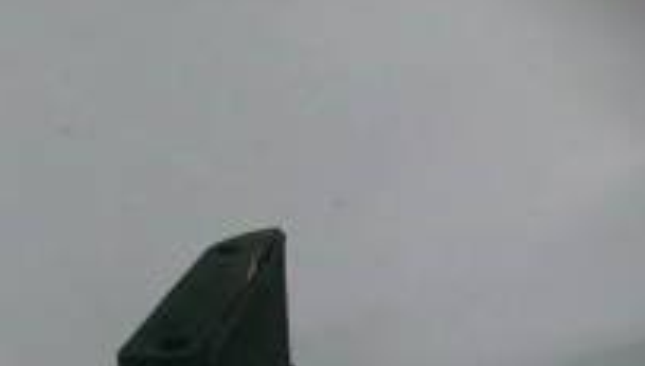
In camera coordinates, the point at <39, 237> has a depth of 17.3 cm.
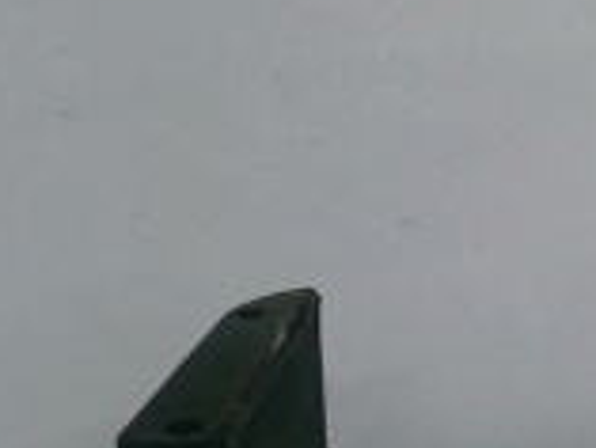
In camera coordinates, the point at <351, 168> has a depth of 17.9 cm.
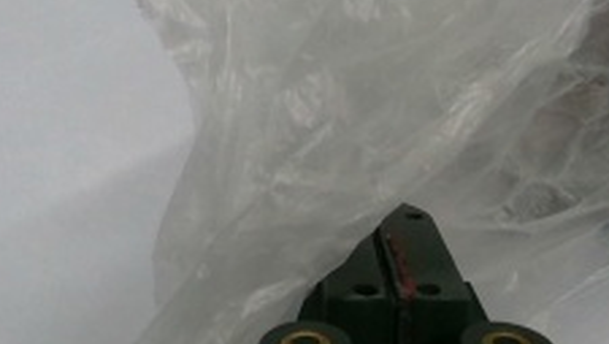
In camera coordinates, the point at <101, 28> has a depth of 15.1 cm.
